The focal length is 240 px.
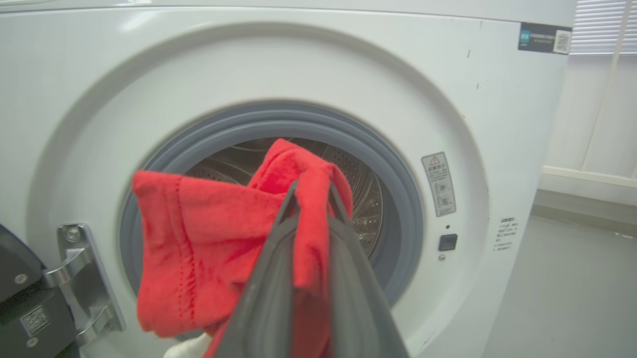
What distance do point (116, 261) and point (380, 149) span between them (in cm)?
30.5

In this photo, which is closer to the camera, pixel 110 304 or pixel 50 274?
pixel 50 274

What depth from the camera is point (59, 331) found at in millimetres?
210

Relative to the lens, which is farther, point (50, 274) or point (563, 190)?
point (563, 190)

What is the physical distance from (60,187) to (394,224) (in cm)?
35.4

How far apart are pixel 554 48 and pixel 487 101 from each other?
8.7cm

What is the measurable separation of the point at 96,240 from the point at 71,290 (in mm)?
62

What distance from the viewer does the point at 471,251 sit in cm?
31.0

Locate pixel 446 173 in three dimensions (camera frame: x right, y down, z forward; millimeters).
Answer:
(148, 0, 277)

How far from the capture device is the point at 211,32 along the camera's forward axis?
0.191m

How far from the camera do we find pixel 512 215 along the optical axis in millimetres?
287

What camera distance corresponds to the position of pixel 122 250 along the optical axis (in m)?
0.251

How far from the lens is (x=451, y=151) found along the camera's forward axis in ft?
0.877

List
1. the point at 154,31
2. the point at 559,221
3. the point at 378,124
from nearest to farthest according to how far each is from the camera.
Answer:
the point at 154,31 < the point at 378,124 < the point at 559,221

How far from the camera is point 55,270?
0.692ft

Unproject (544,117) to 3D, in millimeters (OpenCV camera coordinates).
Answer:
(244, -60, 251)

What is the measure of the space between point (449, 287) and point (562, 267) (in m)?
1.000

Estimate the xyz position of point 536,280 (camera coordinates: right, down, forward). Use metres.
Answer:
(0.809, 0.396, 0.861)

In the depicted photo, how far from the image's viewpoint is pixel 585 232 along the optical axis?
1121mm

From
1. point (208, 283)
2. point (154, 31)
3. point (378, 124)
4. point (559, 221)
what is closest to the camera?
point (208, 283)

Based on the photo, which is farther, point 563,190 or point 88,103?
point 563,190

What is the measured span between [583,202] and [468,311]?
159.7cm

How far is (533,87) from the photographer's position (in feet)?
0.783
